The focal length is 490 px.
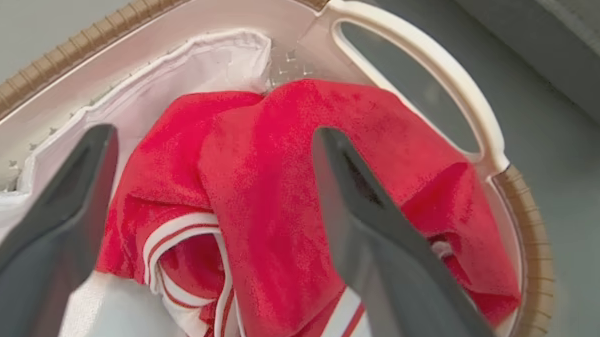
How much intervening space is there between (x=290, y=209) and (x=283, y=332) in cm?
5.6

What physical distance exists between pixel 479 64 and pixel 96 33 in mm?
374

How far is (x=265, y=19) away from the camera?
0.920 ft

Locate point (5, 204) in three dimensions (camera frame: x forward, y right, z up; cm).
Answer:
(24.3, -16.2, -2.0)

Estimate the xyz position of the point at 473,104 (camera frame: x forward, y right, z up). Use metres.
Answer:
(0.235, 0.077, 0.029)

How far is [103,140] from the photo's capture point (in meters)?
0.101

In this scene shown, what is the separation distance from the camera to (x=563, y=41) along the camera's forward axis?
362 mm

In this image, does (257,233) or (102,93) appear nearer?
(257,233)

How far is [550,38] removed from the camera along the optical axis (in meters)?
0.367

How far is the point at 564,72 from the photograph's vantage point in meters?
0.381

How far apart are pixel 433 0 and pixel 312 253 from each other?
362mm

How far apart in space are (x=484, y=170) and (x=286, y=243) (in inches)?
3.97

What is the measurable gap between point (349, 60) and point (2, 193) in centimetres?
20.8

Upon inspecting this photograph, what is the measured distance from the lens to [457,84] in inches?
9.29

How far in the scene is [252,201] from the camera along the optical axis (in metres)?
0.238

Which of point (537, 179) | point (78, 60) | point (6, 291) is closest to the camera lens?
point (6, 291)

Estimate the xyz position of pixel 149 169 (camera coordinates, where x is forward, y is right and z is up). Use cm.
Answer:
(25.3, -8.1, 0.0)

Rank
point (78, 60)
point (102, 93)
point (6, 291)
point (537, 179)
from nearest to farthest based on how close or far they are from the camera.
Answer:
point (6, 291)
point (78, 60)
point (102, 93)
point (537, 179)

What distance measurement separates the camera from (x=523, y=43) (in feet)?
1.276

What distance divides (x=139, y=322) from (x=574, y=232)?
0.380 metres

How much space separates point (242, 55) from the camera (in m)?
0.300

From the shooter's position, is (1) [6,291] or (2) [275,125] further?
(2) [275,125]

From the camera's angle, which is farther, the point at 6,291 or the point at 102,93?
the point at 102,93
